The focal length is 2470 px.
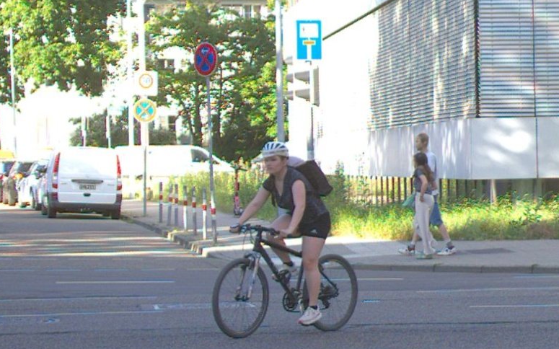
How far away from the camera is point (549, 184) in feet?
157

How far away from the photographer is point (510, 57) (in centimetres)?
4694

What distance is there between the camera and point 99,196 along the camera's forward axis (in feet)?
207

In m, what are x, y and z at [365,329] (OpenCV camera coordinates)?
(0.74, 1.32, 21.26)

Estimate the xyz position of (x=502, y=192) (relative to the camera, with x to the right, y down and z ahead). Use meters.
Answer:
(4.34, 0.34, 48.05)

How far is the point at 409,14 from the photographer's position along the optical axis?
61.0m

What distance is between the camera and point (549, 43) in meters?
47.0

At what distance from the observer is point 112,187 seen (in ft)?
207

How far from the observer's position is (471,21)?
50474 millimetres

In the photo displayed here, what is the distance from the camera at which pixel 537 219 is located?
4048 centimetres

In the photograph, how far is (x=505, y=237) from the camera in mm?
40191
